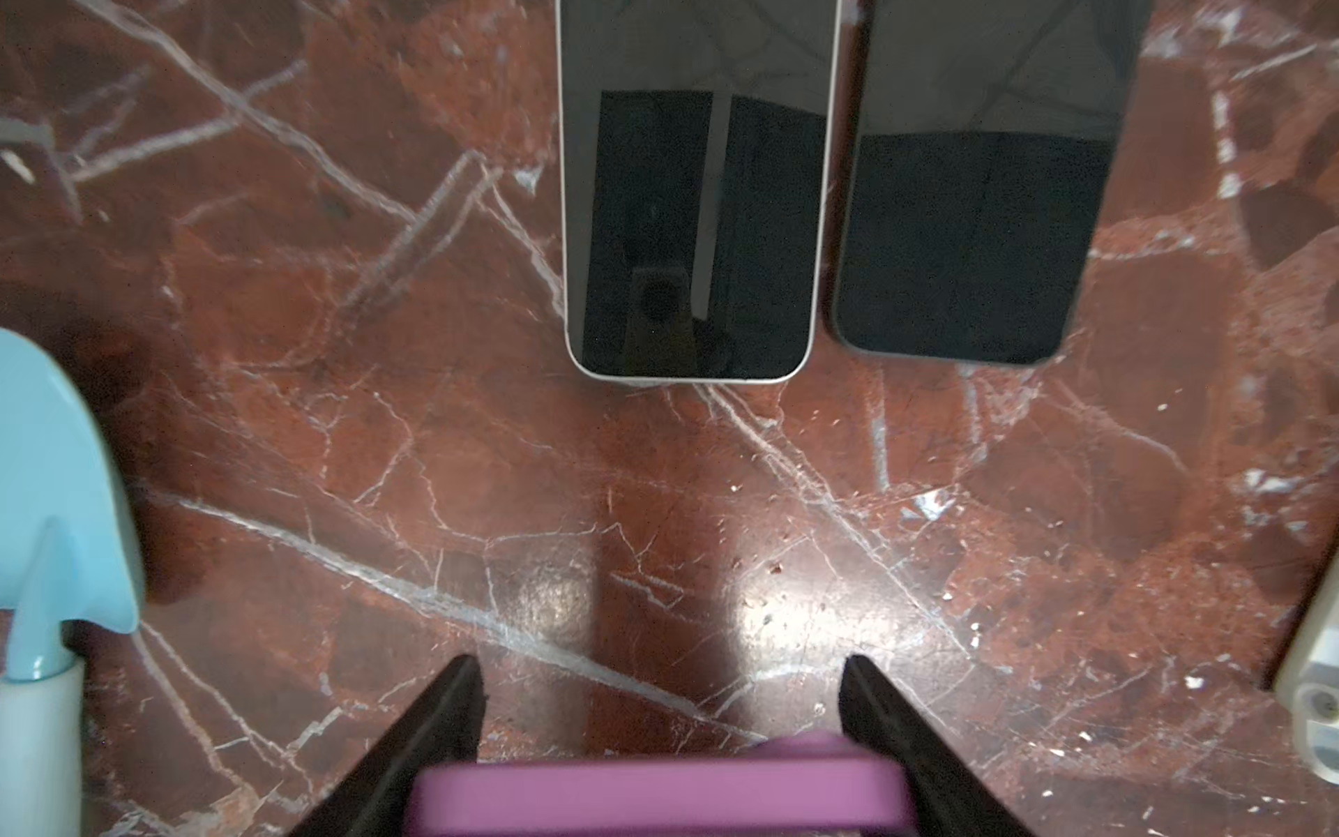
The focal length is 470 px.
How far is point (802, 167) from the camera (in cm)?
12.7
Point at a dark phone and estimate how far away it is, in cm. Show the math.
Pixel: (997, 85)
Edges: (855, 155), (1103, 188)
Size in the image = √((1103 − 855)² + (188 − 155)²) = 250 px
Physical size ≈ 7.1 cm
Depth = focal length × physical size ÷ size in the image = 470 × 7.1 ÷ 250 = 13.3 cm
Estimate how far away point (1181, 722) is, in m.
0.174
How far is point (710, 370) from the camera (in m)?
0.138
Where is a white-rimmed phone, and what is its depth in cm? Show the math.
Pixel: (694, 85)
Edges: (563, 191), (826, 191)
Size in the image = 826 − 563 = 263 px
Physical size ≈ 7.2 cm
Depth = focal length × physical size ÷ size in the image = 470 × 7.2 ÷ 263 = 12.9 cm
